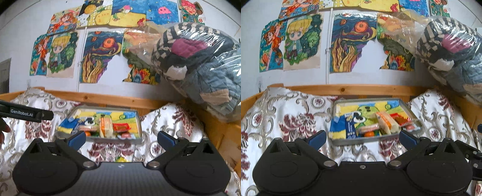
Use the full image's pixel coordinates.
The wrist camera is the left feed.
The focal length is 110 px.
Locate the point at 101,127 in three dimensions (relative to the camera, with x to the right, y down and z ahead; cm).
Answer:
(-7.6, 8.6, 40.5)

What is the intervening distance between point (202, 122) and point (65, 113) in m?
0.67

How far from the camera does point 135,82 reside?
2.230ft

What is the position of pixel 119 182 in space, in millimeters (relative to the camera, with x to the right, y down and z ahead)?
(-1, 36, 42)

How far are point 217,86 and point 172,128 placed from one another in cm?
22.7

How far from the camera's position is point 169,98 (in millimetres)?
676

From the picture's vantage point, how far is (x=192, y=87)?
0.35m

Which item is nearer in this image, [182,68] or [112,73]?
[182,68]

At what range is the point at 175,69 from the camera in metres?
0.38

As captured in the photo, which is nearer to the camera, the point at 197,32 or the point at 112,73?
the point at 197,32

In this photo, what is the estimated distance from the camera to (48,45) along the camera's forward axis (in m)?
0.67

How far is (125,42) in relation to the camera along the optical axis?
0.63 m

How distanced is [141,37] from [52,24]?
2.484ft

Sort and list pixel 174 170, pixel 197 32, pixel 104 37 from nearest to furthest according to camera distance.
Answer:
pixel 174 170 < pixel 197 32 < pixel 104 37

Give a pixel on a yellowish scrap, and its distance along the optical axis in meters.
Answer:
(122, 159), 0.349 meters

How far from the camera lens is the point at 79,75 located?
0.69 m

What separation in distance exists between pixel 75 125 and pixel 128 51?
52.3 cm

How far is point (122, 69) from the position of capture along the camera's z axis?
671mm
